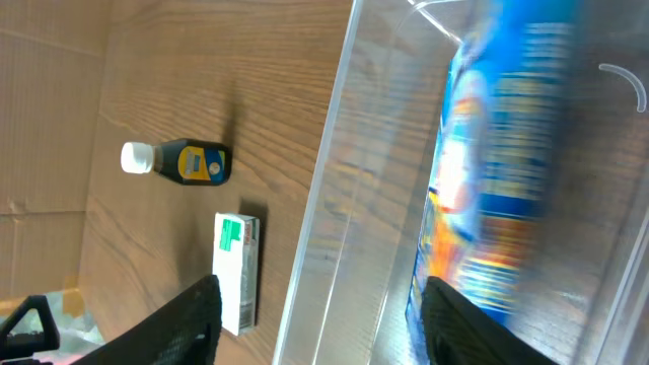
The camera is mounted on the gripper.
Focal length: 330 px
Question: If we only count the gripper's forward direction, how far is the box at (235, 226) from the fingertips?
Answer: 21.2 centimetres

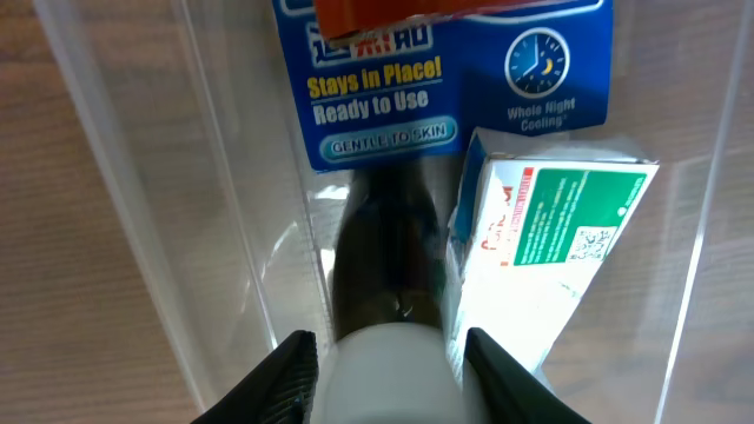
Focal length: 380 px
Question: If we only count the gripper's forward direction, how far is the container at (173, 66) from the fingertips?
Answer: 8.4 centimetres

